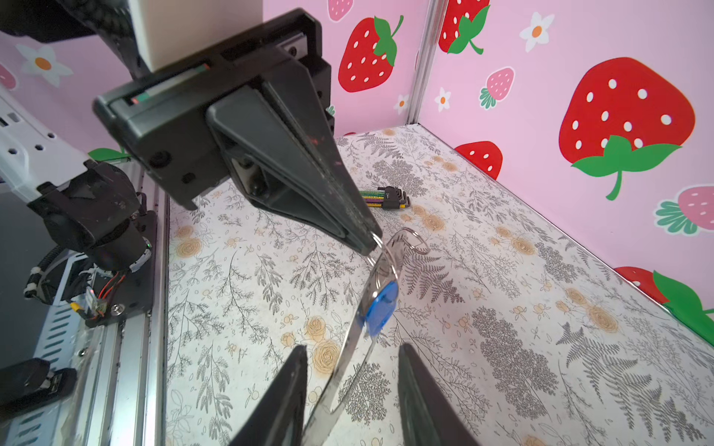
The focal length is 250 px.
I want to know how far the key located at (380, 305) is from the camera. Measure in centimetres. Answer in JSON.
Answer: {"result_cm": 11.4}
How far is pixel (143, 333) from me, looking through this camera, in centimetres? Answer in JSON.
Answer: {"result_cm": 32.7}
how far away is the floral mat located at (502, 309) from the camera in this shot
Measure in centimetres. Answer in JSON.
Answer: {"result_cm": 38.9}
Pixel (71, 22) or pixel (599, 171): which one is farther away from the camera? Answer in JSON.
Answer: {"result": "pixel (599, 171)"}
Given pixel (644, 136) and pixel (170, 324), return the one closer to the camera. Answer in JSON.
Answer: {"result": "pixel (170, 324)"}
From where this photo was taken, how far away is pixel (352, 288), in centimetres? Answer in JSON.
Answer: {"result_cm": 39.5}
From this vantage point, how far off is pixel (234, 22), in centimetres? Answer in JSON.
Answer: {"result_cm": 10.6}
